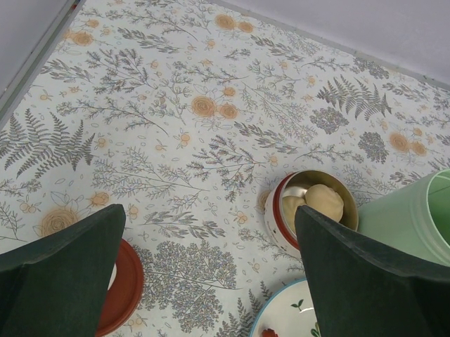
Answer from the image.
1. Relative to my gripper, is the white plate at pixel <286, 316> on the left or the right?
Right.
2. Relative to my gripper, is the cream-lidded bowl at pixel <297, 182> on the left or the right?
Right.
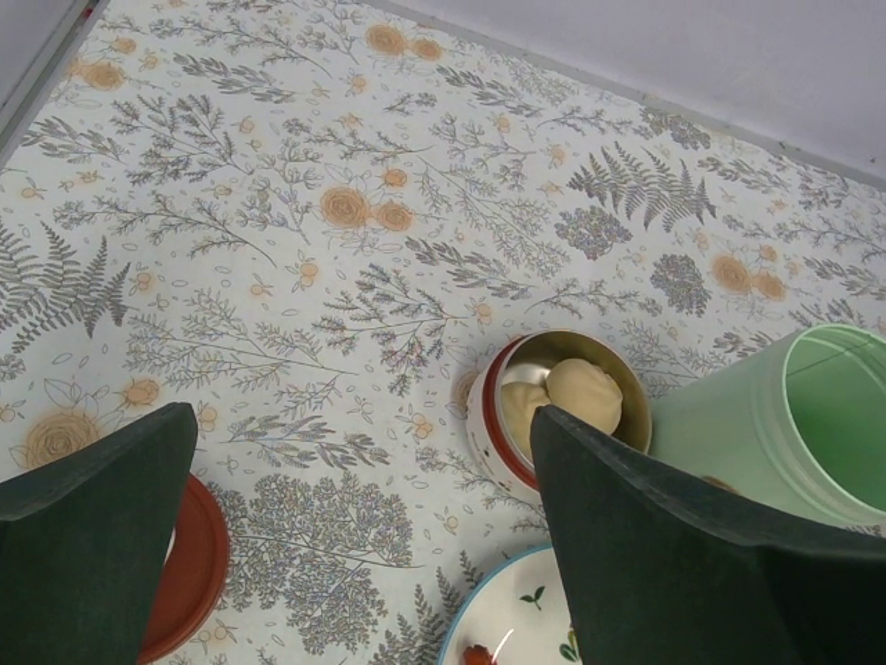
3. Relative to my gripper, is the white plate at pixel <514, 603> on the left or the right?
Right.
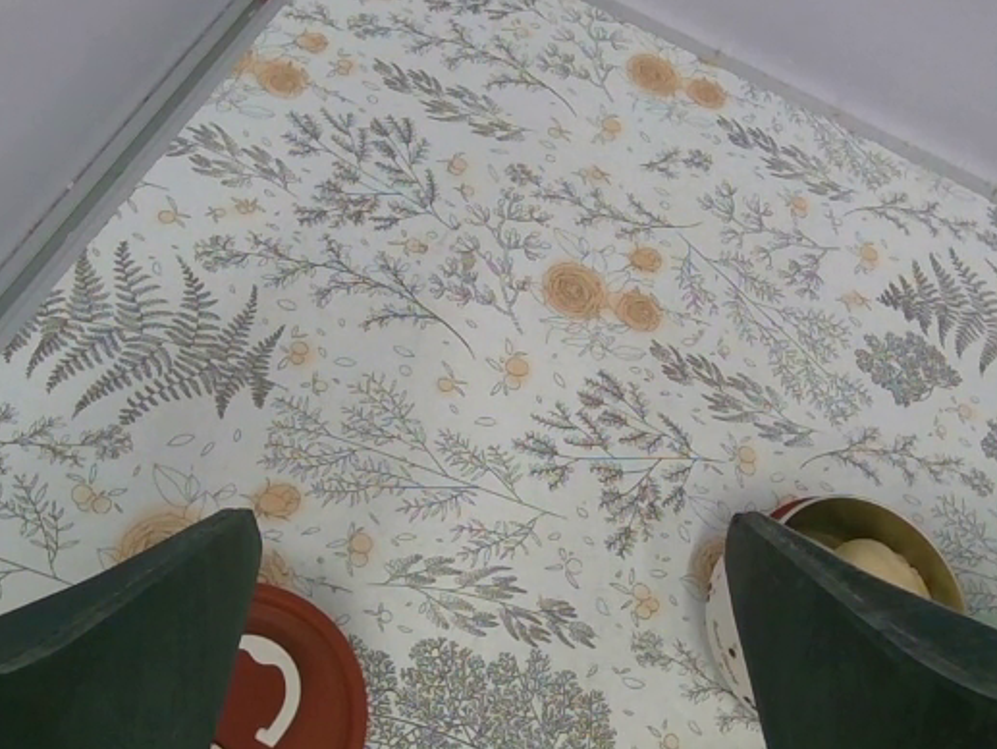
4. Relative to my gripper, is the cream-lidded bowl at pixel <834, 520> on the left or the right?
Right.
